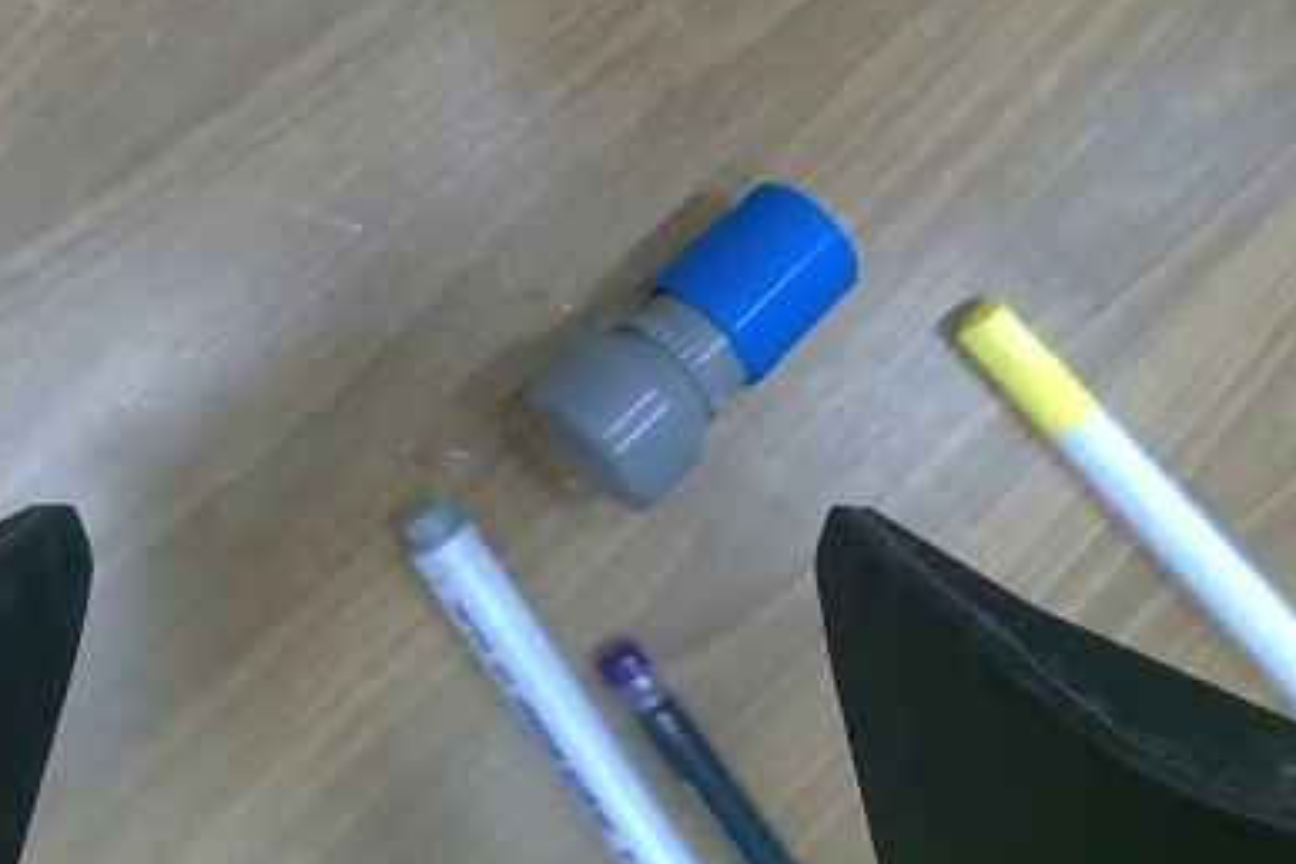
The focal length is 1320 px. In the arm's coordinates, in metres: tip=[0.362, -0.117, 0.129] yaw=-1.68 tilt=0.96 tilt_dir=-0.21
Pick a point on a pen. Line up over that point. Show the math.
Pen: pixel (453, 560)
Spot straight below the gripper: (393, 513)
Offset right in the image: about 0.011 m
Offset up in the image: about -0.009 m
Image right, in the arm's axes = (cos(yaw), sin(yaw)) = (cos(-1.68), sin(-1.68)) = (-0.109, -0.994)
Image up, in the arm's axes = (-sin(yaw), cos(yaw)) = (0.994, -0.109)
Move = offset right * image right + offset up * image up = 0.011 * (-0.109, -0.994) + (-0.009) * (0.994, -0.109) = (-0.010, -0.010) m
New position = tip + move = (0.362, -0.117) + (-0.010, -0.010) = (0.352, -0.127) m
Distance to move = sqrt((-0.010)^2 + (-0.010)^2) = 0.014 m
Already lined up (within 0.02 m)? 0.014 < 0.02, so yes
